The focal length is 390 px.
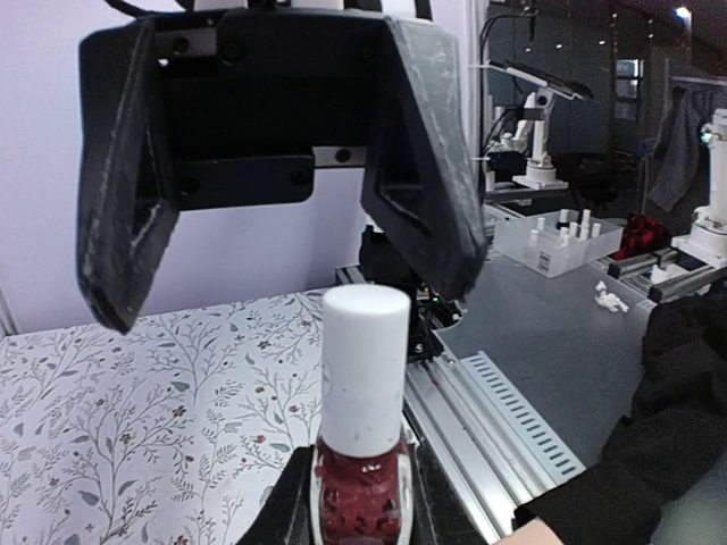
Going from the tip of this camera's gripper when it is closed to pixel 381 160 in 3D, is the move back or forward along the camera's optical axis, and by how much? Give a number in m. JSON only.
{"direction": "forward", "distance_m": 0.024}

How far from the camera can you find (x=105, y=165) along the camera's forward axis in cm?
6.2

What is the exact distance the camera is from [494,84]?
0.66 metres

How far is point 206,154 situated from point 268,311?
1.711 feet

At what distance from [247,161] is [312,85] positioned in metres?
0.03

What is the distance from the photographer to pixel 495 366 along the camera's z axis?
0.46 metres

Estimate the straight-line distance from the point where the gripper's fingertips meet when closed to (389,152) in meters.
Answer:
0.09

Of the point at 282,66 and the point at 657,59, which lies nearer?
the point at 282,66

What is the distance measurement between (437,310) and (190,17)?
53.8 centimetres

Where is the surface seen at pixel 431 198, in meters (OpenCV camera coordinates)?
(0.015, -0.015, 0.081)

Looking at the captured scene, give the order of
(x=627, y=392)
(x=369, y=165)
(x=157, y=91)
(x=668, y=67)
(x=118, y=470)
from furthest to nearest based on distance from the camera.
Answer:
(x=668, y=67)
(x=627, y=392)
(x=118, y=470)
(x=369, y=165)
(x=157, y=91)

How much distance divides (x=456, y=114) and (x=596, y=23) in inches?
190.84

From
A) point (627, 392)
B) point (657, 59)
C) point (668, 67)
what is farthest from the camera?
point (657, 59)

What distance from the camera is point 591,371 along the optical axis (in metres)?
0.43

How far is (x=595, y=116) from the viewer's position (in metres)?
3.62

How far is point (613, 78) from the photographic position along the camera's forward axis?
3.41 m

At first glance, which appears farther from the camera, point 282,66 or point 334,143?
point 334,143

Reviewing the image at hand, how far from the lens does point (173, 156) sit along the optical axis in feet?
0.39

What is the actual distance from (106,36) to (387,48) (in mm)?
80

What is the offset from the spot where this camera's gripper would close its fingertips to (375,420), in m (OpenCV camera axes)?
(0.003, -0.024, -0.027)

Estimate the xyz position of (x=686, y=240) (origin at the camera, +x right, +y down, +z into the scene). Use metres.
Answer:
(0.778, -0.065, 0.694)

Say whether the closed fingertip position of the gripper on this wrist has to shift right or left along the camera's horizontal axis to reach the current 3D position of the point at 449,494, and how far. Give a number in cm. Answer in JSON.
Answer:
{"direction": "right", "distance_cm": 1.7}

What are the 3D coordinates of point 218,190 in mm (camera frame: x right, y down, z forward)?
(-50, -27, 129)

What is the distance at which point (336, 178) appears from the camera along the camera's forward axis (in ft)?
2.22

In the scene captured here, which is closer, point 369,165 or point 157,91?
point 157,91

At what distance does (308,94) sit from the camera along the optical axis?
4.81 inches

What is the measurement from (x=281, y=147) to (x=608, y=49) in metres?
4.87
